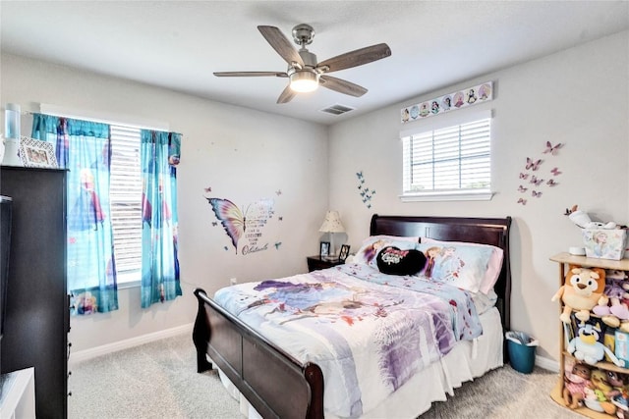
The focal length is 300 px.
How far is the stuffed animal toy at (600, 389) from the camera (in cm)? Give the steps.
Opposite edges: (600, 370), (600, 412)
Actual span ≈ 28.7 cm
Span in the image = 412 − 370 = 42 px
Depth = focal length × actual span ÷ span in the image = 300 × 28.7 ÷ 42 = 205.0 cm
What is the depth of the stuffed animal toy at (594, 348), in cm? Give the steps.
Opposite edges: (584, 323), (618, 366)
Actual span ≈ 37.0 cm
Span in the image = √((618 − 584)² + (366 − 323)²) = 55 px
Depth = focal length × actual span ÷ span in the image = 300 × 37.0 ÷ 55 = 201.8 cm
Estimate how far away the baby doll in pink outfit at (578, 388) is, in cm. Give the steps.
Opposite edges: (578, 362), (575, 409)
Actual span ≈ 32.6 cm
Span in the image = √((578 − 575)² + (409 − 362)²) = 47 px
Depth = focal length × actual span ÷ span in the image = 300 × 32.6 ÷ 47 = 208.1 cm
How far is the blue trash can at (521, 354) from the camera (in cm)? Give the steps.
Opposite edges: (521, 331), (521, 373)
Actual span ≈ 34.7 cm
Span in the image = 373 − 331 = 42 px
Depth = focal length × actual span ÷ span in the image = 300 × 34.7 ÷ 42 = 247.9 cm
